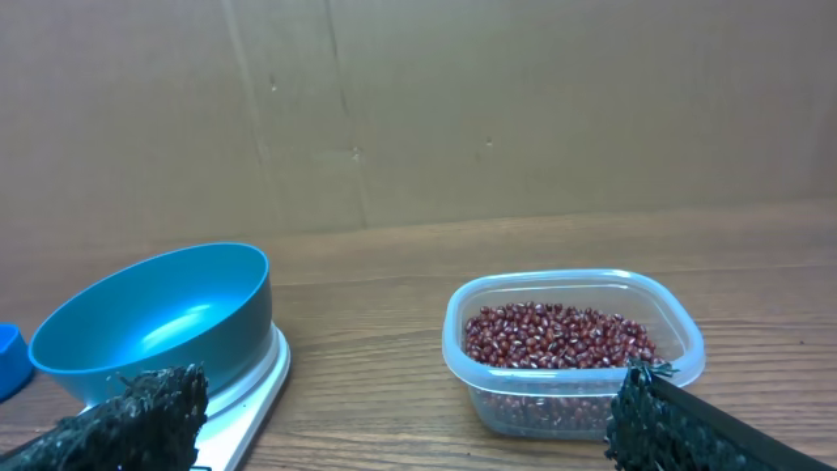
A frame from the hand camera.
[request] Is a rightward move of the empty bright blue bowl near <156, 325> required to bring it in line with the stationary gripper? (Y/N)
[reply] Y
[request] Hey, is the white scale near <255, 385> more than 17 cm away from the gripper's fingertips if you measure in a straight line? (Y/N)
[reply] Y
